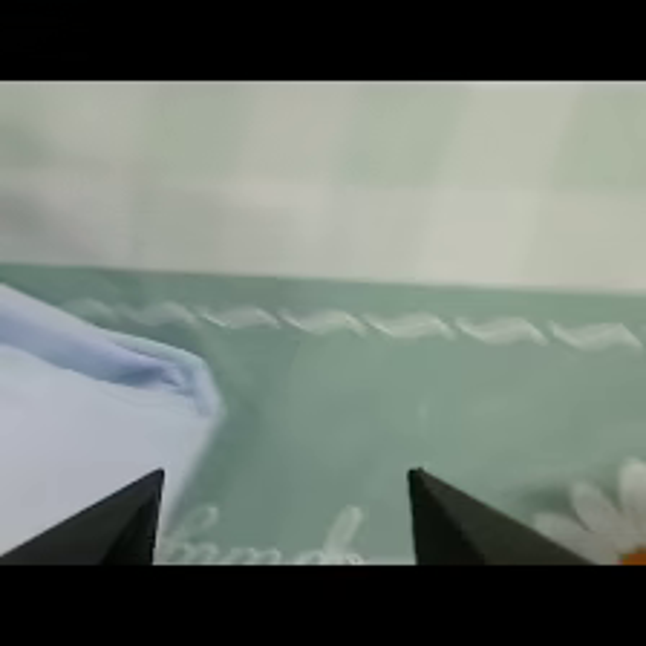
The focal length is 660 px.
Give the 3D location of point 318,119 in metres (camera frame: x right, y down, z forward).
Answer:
(0.015, -0.095, 0.261)

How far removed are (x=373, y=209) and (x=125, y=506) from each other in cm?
16.1

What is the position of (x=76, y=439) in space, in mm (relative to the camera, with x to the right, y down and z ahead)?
(-98, 39, 318)

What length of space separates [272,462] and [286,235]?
0.104 metres

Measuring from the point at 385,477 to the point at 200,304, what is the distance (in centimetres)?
11.3

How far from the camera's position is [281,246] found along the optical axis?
0.276 m

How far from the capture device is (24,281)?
29.9 cm

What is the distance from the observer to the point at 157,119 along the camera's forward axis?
27.1cm

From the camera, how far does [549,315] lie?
267mm

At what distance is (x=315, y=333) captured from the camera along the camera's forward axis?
0.933 feet

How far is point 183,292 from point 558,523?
0.637ft

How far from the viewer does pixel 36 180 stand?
285 mm

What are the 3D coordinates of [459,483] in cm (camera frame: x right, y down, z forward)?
(8.0, 5.5, 29.4)

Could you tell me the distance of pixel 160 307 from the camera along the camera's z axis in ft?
0.958

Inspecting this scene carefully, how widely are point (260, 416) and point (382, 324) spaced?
6.9 cm

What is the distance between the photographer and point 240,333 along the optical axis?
29.0 cm

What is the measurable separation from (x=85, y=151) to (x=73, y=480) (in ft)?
0.507

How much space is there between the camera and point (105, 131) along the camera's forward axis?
0.904 ft
